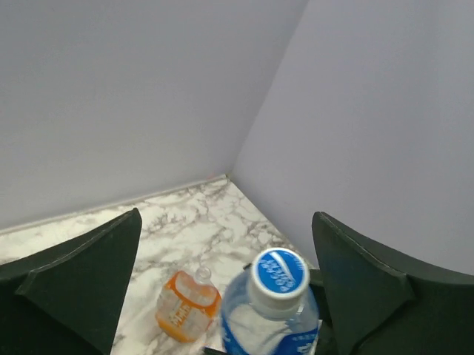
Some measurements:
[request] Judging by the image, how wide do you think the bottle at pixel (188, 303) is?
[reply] A grasp on the bottle at pixel (188, 303) requires a jaw opening of about 4.3 inches.
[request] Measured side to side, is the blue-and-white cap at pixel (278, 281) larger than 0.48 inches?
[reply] Yes.
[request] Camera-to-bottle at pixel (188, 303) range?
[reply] The depth of the bottle at pixel (188, 303) is 20.7 inches.
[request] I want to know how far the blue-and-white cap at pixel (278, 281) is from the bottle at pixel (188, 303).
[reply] The bottle at pixel (188, 303) lies at a distance from the blue-and-white cap at pixel (278, 281) of about 17.0 inches.
